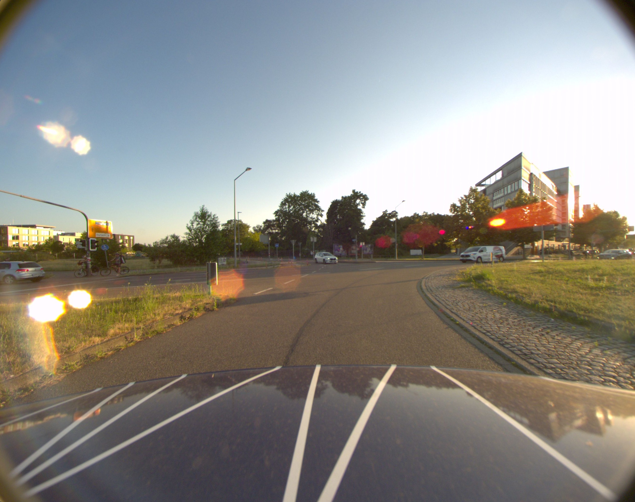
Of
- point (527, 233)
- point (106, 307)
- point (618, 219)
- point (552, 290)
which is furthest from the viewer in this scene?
point (618, 219)

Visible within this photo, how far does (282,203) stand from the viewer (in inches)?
2679

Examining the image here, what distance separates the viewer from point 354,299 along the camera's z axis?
7626 mm

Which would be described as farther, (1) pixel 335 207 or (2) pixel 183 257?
(1) pixel 335 207

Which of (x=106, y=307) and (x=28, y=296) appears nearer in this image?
(x=106, y=307)

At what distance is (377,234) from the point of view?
2250 inches

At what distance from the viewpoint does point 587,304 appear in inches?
208

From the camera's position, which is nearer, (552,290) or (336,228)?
(552,290)

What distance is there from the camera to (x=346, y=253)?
174 ft

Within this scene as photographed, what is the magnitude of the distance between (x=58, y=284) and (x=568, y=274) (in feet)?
96.1

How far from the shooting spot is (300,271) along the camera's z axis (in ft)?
61.8

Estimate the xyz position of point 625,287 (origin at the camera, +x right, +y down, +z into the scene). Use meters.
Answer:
(9.58, 1.07, 6.96)

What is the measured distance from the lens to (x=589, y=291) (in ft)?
21.6

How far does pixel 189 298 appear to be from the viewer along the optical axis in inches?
272

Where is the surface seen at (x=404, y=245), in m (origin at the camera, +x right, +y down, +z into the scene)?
(26.38, -2.41, 68.88)

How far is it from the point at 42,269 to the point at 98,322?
18.0 metres

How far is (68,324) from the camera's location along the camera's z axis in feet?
15.6

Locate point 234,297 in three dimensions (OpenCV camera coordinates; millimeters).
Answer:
(-3128, 1652, 8294)

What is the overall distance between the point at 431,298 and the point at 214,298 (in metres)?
7.13

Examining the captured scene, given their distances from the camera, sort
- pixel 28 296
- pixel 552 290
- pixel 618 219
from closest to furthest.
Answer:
pixel 552 290 < pixel 28 296 < pixel 618 219

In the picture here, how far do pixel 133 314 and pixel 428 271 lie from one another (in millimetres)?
16282

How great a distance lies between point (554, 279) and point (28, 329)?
16.5 metres

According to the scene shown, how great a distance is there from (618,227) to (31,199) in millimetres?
97883
